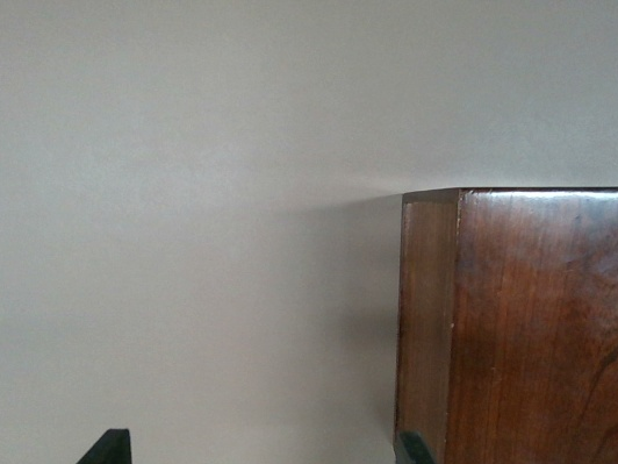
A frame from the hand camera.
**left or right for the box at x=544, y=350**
Right

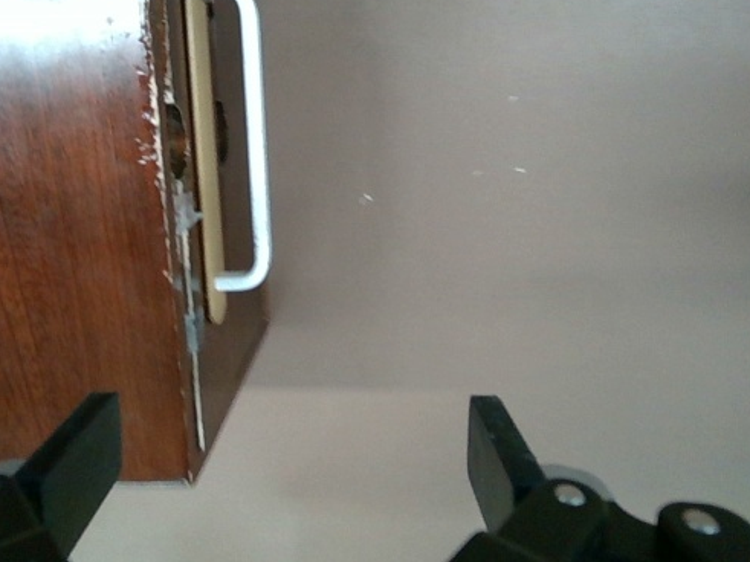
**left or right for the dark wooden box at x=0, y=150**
Left

